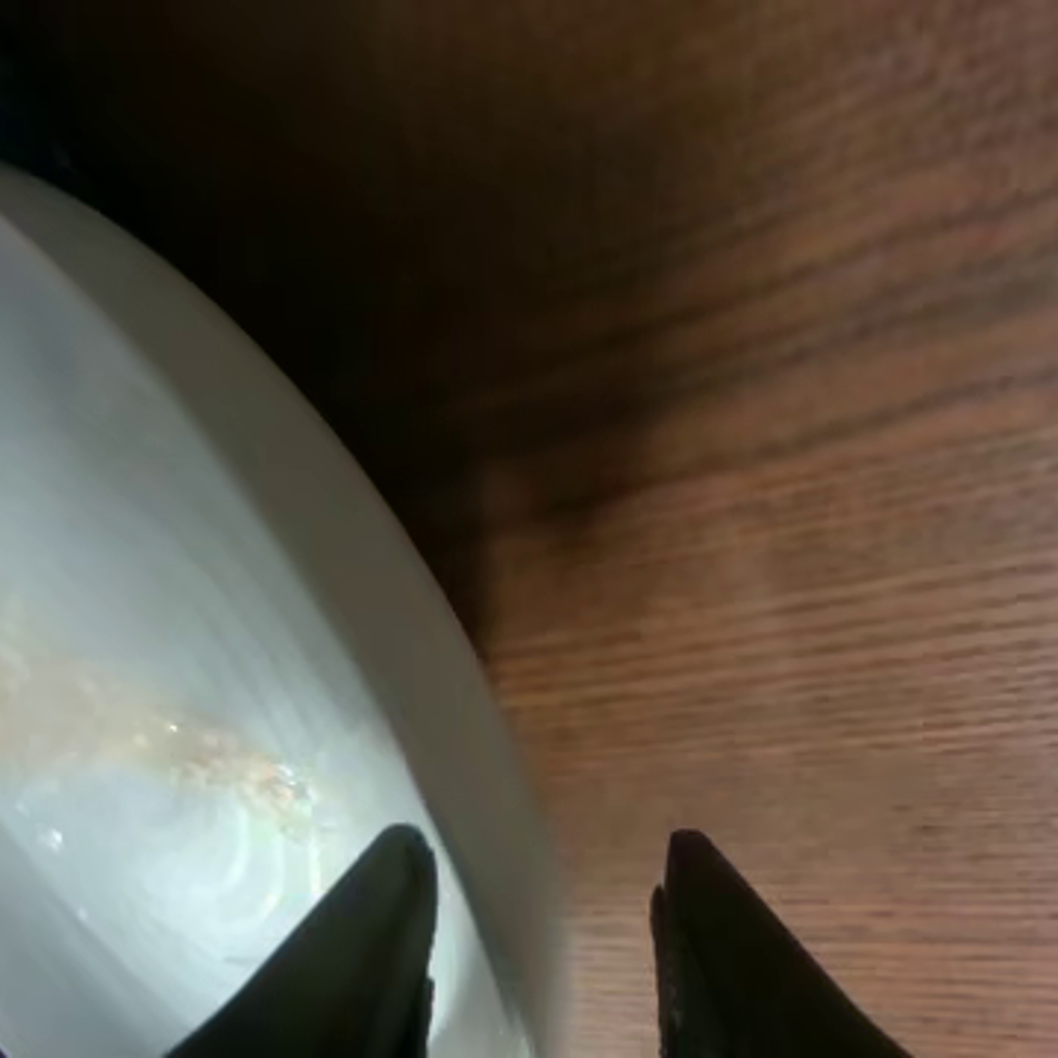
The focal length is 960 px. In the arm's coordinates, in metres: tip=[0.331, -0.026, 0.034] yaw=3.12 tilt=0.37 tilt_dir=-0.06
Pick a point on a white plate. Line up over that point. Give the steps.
White plate: at (86, 618)
Where the gripper would land: (555, 841)
Gap right in the image ≈ -0.081 m
Gap up in the image ≈ 0.000 m
Image right, in the arm's axes = (cos(yaw), sin(yaw)) = (cos(3.12), sin(3.12)) = (-1.000, 0.022)
Image up, in the arm's axes = (-sin(yaw), cos(yaw)) = (-0.022, -1.000)
Move = gap right · image right + gap up · image up = -0.081 · (-1.000, 0.022) + 0.000 · (-0.022, -1.000) = (0.081, -0.002) m
Target = tip + move = (0.331, -0.026) + (0.081, -0.002) = (0.412, -0.028) m
Distance to move = √(0.081² + (-0.002)²) = 0.081 m
Lined up to begin with (within 0.02 m)? 0.081 ≥ 0.02, so no
